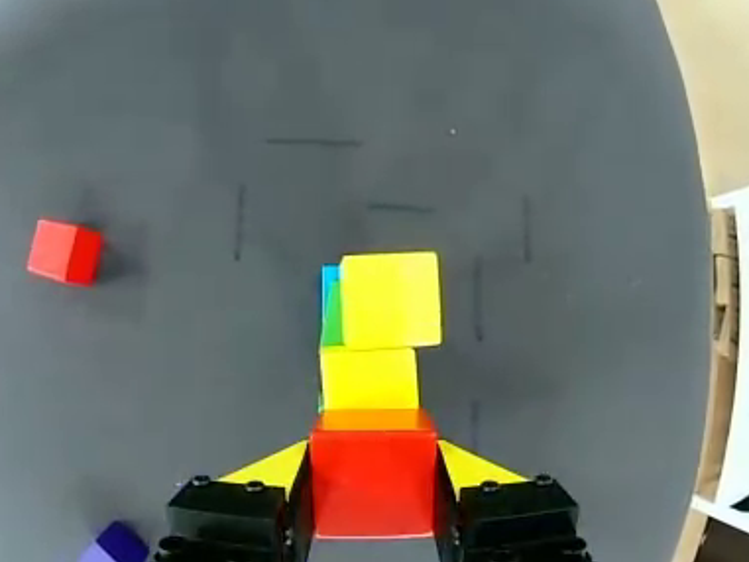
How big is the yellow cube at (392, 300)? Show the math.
Real size ≈ 3.0 cm
Opposite edges: (343, 303), (439, 298)
Apparent size = √((439 − 343)² + (303 − 298)²) = 96 px
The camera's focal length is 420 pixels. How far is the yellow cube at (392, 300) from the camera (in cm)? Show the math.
Distance from the camera = focal length × real size ÷ apparent size = 420 × 3.0 ÷ 96 = 13.1 cm
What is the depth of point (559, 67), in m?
0.239
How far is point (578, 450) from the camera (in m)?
0.228
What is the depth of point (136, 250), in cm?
19.8
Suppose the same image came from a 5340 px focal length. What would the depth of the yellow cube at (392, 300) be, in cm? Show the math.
Distance from the camera = focal length × real size ÷ apparent size = 5340 × 3.0 ÷ 96 = 166.9 cm
